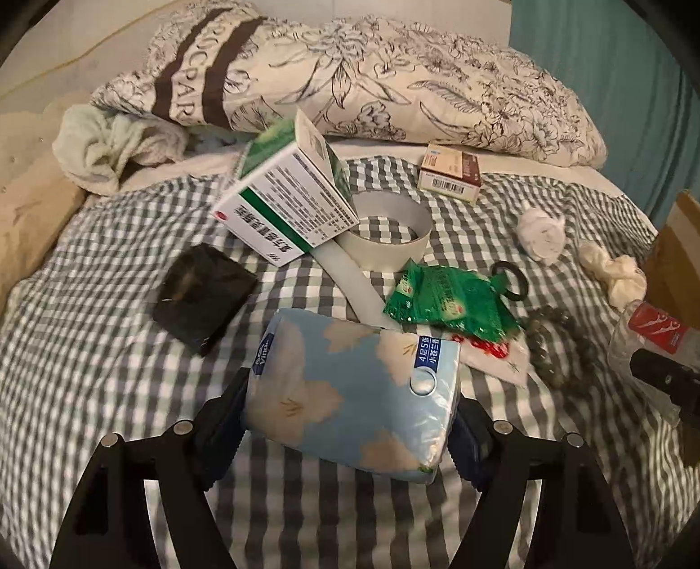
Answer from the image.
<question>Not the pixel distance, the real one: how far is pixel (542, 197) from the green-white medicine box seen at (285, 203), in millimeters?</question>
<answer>357 millimeters</answer>
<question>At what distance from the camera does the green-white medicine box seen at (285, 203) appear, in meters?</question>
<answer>0.170 meters</answer>
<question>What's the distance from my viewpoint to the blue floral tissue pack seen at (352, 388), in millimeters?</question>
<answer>86 millimeters</answer>
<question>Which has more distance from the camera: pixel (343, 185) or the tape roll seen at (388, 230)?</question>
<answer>The tape roll seen at (388, 230)</answer>
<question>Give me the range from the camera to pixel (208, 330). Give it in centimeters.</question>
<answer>15.0 centimeters</answer>
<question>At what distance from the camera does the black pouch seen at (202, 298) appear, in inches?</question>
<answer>6.0 inches</answer>
